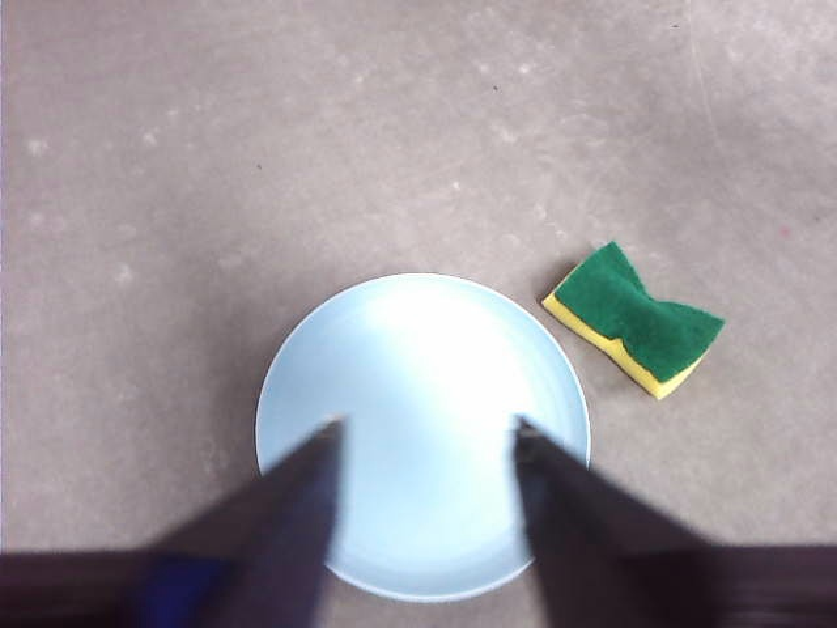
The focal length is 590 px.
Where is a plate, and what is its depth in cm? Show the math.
Pixel: (421, 394)
Edge pixels: (335, 574), (498, 294)
Span in the image = √((498 − 335)² + (574 − 294)²) = 324 px
Actual span ≈ 20.3 cm
Distance from the camera = focal length × actual span / span in the image = 590 × 20.3 / 324 = 37.0 cm
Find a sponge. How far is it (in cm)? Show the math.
Pixel: (634, 318)
Edge pixels: (575, 267), (697, 365)
Span in the image = √((697 − 575)² + (365 − 267)²) = 156 px
Actual span ≈ 10.3 cm
Distance from the camera = focal length × actual span / span in the image = 590 × 10.3 / 156 = 39.0 cm
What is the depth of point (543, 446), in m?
0.112
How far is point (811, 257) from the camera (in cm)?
49.4
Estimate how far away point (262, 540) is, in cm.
8.3
